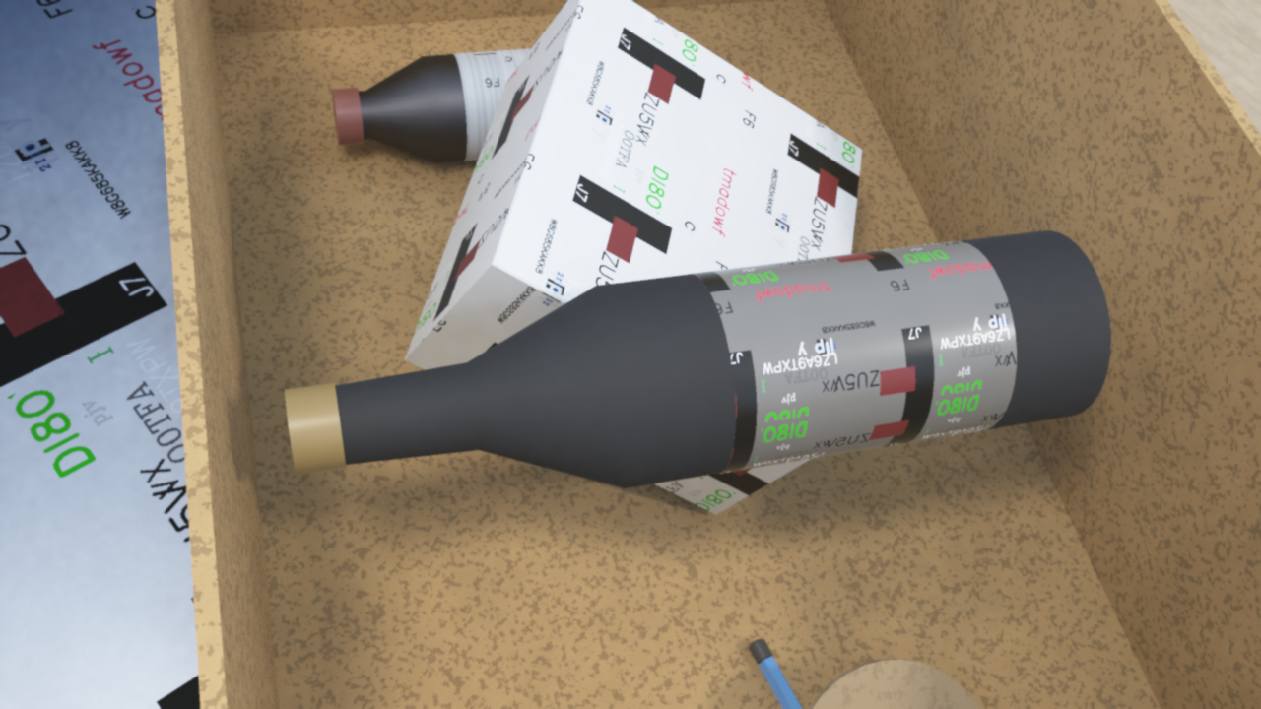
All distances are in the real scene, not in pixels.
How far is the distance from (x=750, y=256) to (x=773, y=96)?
0.352ft

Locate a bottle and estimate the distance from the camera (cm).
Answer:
[749, 366], 43.9 cm

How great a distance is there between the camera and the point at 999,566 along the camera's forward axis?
61.1cm

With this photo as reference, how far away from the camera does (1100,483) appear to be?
0.60 m

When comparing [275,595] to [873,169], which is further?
[873,169]

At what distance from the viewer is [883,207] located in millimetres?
736

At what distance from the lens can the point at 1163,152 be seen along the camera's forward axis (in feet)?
1.74

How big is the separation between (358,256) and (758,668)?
296mm

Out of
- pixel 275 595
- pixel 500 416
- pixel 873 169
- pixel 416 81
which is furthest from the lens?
pixel 873 169

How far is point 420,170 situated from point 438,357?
0.647ft

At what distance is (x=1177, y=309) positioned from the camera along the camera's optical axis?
534mm

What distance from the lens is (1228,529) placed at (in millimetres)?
521

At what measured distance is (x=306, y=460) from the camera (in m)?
0.43

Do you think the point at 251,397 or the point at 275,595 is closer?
the point at 275,595

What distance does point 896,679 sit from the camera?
52.5cm

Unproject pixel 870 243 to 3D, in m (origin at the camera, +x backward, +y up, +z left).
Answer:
(-0.718, 0.063, -0.137)

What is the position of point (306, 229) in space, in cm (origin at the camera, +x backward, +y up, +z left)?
(-66.9, 6.6, 17.2)

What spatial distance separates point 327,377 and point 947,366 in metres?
0.31
